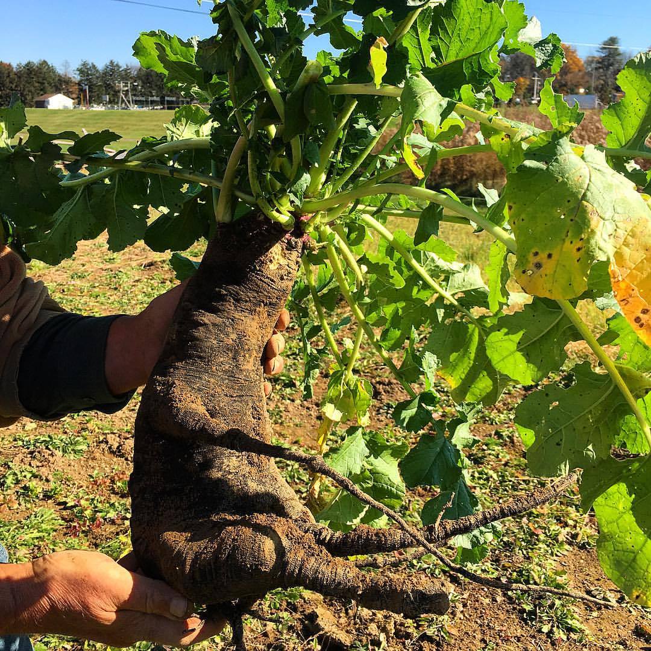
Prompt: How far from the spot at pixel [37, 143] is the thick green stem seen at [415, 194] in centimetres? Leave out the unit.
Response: 38.2

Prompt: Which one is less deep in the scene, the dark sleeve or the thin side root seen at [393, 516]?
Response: thin side root

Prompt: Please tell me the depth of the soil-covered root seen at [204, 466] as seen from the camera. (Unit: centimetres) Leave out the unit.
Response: 85.7

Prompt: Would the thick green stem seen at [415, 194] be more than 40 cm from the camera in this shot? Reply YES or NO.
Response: YES

